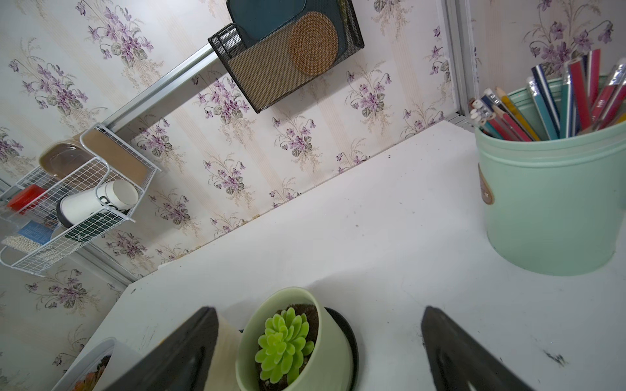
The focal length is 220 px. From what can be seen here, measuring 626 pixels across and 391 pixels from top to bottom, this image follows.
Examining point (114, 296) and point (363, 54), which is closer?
point (363, 54)

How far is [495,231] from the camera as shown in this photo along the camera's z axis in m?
0.260

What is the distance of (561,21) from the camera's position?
326 millimetres

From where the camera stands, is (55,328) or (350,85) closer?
(350,85)

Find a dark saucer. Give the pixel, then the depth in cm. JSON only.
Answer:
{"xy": [350, 338], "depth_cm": 26.7}

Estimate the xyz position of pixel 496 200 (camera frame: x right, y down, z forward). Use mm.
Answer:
(190, 6, 230)

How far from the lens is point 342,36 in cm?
43.1

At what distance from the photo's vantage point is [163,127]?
22.94 inches

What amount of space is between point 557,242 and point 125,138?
2.798 ft

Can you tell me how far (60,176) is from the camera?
495 millimetres

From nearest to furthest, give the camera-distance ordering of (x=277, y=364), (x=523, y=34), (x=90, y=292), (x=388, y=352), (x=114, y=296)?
(x=277, y=364) → (x=388, y=352) → (x=523, y=34) → (x=90, y=292) → (x=114, y=296)

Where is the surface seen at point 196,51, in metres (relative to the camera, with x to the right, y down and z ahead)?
(-0.256, -0.288, 0.475)

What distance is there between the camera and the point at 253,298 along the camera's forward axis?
0.422 metres

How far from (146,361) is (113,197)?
0.550 meters

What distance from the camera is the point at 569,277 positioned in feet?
0.741

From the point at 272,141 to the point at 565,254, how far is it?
57.6 cm

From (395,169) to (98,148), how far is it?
66.2 cm

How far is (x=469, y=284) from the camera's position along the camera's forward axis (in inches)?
10.40
